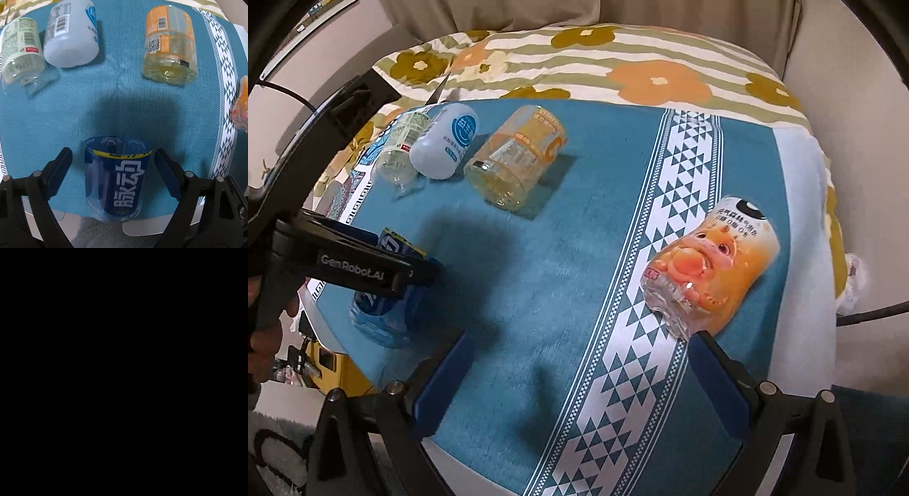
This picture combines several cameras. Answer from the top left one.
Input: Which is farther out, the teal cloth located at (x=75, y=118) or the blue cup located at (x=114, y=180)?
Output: The teal cloth.
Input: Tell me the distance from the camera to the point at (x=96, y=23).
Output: 95 mm.
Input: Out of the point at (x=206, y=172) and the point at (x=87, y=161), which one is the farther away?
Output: The point at (x=206, y=172).
